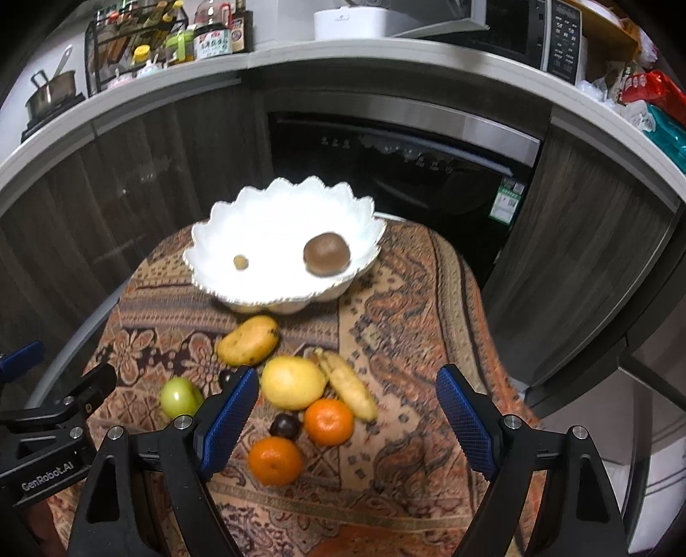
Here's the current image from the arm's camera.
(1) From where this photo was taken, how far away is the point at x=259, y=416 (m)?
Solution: 0.244 m
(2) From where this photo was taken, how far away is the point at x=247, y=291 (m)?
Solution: 0.349 m
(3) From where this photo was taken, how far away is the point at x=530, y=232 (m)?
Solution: 0.401 m
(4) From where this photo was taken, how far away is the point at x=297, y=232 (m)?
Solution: 0.432 m
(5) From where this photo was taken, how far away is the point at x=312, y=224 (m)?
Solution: 0.437 m
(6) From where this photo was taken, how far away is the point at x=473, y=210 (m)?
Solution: 0.447 m
